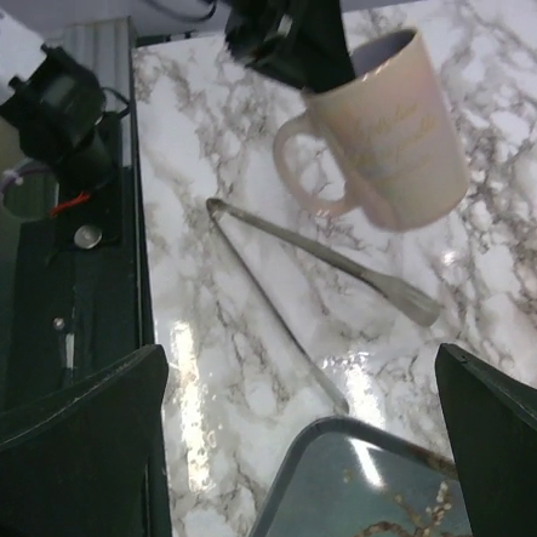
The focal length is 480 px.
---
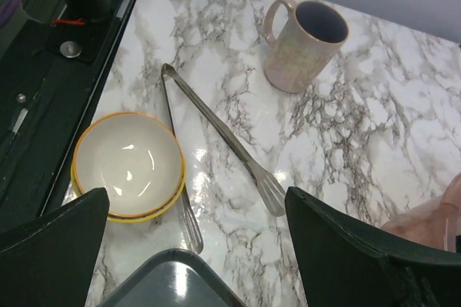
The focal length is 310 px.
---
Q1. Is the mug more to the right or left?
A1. right

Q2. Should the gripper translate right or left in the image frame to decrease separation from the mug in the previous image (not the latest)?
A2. right

